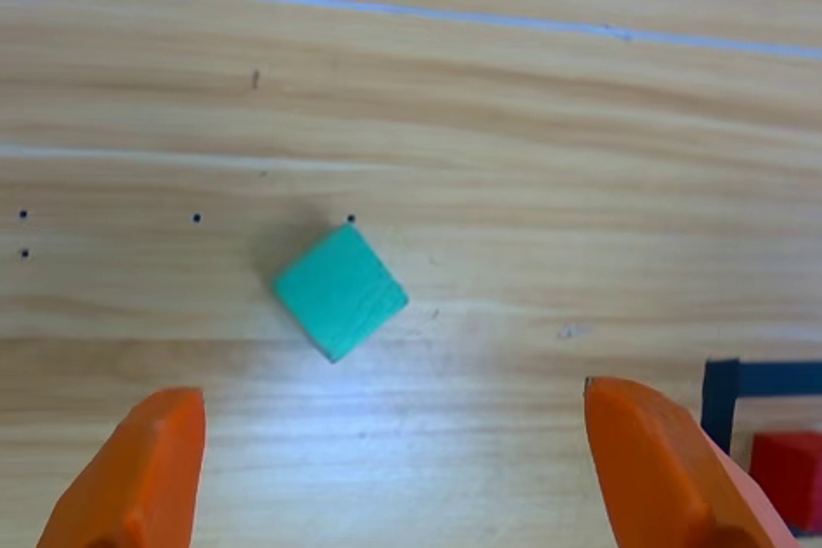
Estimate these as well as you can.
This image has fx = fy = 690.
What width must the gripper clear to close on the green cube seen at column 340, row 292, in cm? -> About 4.1 cm, judging by the image.
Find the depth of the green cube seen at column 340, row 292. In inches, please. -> Looks like 10.5 in.
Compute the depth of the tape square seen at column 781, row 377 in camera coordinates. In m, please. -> It's 0.362 m away.
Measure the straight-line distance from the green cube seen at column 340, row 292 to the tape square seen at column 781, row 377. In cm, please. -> Somewhere around 25.4 cm.
